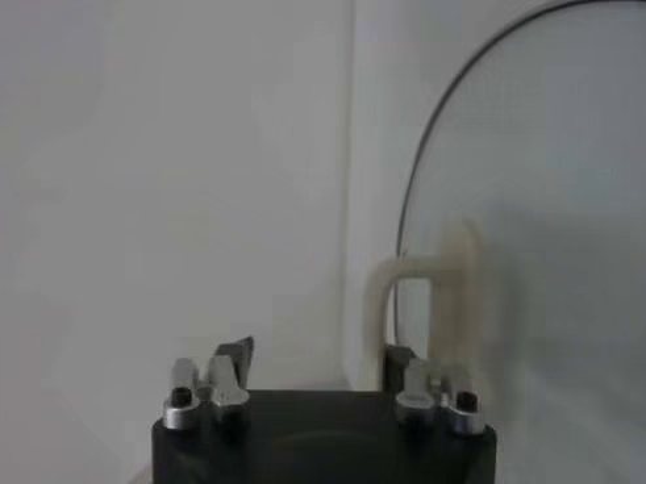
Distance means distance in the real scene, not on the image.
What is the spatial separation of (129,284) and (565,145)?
491mm

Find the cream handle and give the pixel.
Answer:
(425,309)

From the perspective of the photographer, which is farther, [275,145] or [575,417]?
[275,145]

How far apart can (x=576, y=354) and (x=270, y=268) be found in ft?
1.342

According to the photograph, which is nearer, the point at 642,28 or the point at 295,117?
the point at 642,28

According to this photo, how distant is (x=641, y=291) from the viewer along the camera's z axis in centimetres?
13.8

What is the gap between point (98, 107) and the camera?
17.68 inches

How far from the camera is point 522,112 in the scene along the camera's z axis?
18.3 centimetres

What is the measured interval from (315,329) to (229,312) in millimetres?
115

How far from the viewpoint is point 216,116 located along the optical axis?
47.2 cm

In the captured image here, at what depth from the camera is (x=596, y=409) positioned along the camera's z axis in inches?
6.13

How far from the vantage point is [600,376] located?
15.3 centimetres

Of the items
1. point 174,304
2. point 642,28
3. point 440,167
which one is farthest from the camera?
point 174,304

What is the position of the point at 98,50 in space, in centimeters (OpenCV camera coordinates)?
(-23.3, -19.8, 43.2)

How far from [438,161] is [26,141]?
0.437 meters

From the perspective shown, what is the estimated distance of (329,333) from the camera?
1.907ft

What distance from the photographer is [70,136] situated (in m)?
0.453

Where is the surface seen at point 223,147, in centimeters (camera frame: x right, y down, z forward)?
(-11.4, -10.6, 48.4)
